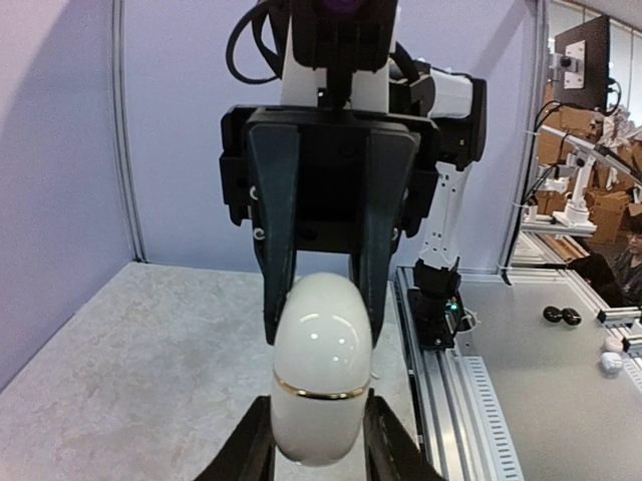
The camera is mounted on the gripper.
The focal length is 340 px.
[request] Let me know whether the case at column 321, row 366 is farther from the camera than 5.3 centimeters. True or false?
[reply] true
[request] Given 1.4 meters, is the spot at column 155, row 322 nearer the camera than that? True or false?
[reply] true
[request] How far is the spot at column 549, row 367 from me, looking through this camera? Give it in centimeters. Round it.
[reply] About 51 centimeters from the camera.
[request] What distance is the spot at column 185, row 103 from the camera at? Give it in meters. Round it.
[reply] 0.75 meters or so.
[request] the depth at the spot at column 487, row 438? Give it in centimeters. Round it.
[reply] Estimated at 39 centimeters.
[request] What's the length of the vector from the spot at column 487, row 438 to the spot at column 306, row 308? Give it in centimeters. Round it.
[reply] About 48 centimeters apart.
